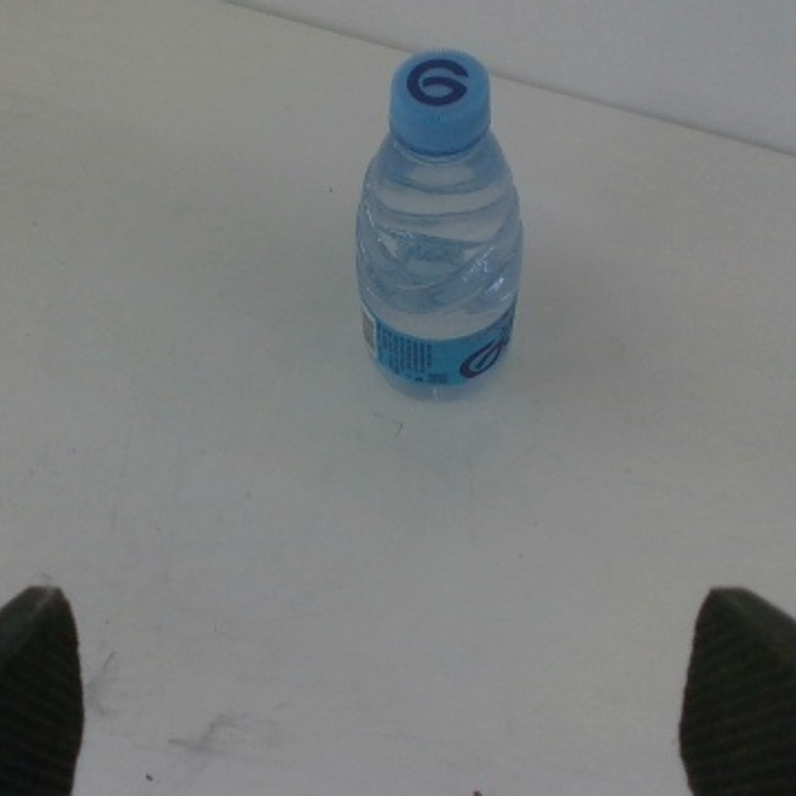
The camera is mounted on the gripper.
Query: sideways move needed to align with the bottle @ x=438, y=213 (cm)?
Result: 3.2 cm to the right
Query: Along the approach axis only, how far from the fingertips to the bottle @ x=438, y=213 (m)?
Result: 0.249 m
